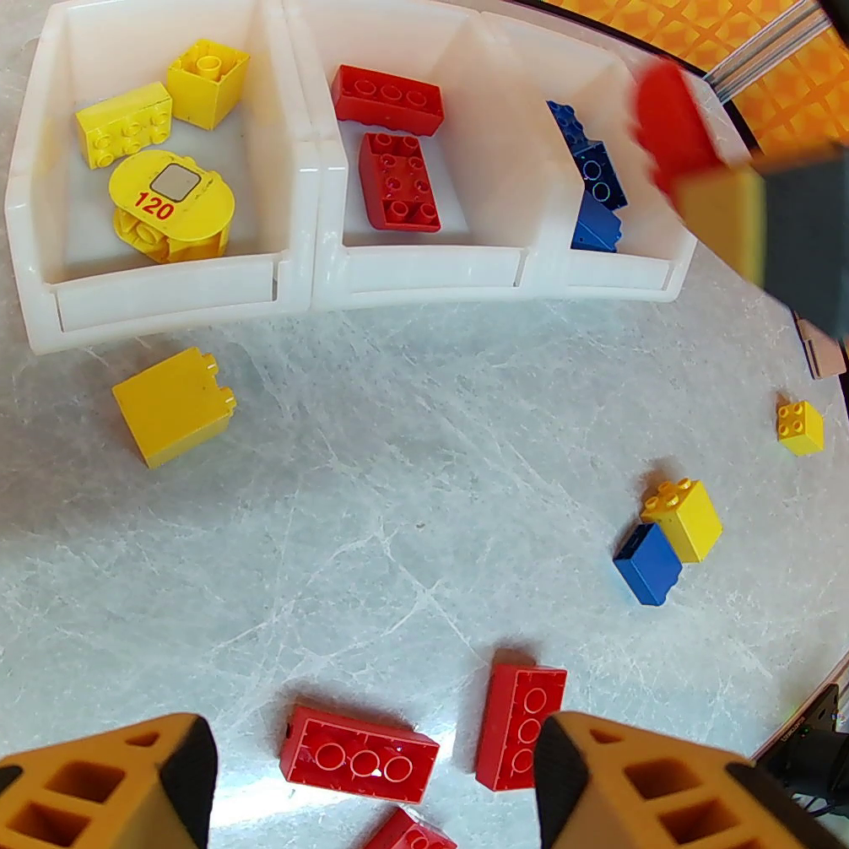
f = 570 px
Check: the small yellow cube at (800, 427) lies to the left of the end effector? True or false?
False
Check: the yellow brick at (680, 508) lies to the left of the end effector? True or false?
False
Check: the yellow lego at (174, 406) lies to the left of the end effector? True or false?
True
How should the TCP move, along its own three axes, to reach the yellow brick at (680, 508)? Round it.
19 cm to the right, then 7 cm down, then 17 cm forward
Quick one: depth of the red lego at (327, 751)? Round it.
21 cm
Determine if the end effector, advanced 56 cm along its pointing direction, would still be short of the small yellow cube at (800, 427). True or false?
False
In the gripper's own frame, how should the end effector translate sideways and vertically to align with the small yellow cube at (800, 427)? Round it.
37 cm to the right, then 6 cm down
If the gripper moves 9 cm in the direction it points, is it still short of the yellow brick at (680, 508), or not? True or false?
True
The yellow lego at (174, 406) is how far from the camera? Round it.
21 cm
